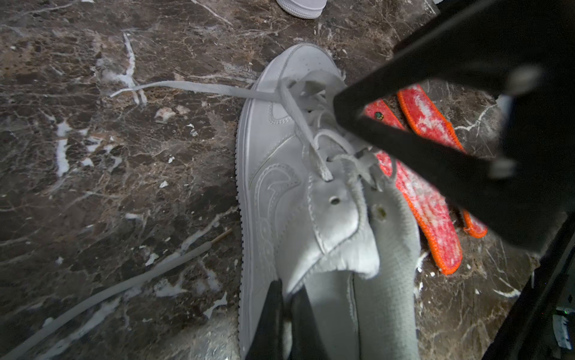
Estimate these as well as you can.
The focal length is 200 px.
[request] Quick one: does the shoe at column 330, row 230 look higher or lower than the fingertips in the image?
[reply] Higher.
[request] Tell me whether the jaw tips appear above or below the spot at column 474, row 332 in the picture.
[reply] Above.
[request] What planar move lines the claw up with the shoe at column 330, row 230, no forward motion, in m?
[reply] 0.019m to the right, 0.035m up.
